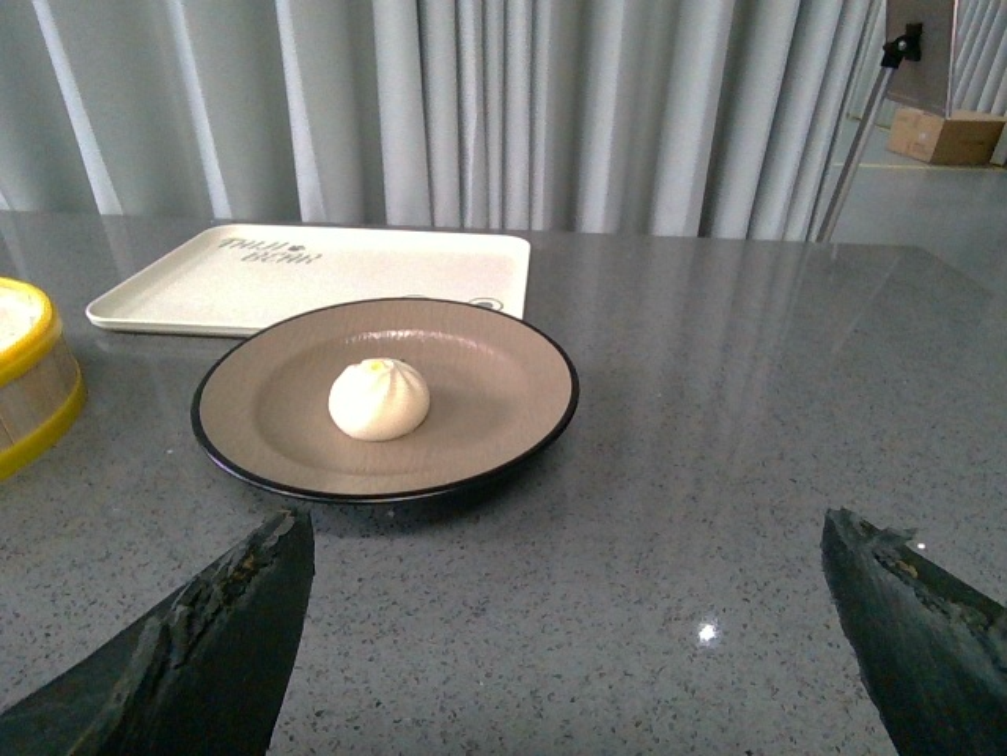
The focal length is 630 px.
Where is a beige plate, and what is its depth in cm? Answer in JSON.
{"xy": [501, 381], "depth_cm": 40.3}
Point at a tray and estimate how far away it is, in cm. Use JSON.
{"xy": [236, 279], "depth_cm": 62.1}
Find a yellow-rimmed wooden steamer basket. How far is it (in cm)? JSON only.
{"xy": [40, 370], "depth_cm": 37.5}
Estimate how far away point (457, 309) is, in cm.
45.2
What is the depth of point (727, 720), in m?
0.241
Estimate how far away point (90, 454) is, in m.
0.379
